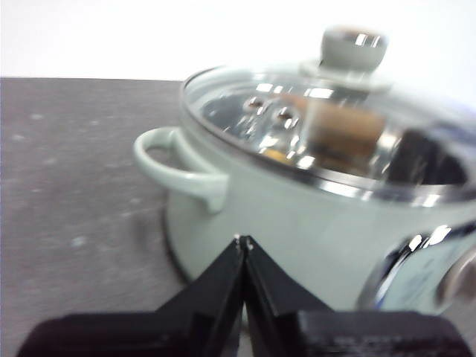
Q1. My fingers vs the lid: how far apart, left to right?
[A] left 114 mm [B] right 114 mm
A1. B

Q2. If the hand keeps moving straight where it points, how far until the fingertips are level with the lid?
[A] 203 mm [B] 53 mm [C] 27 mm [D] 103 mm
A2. A

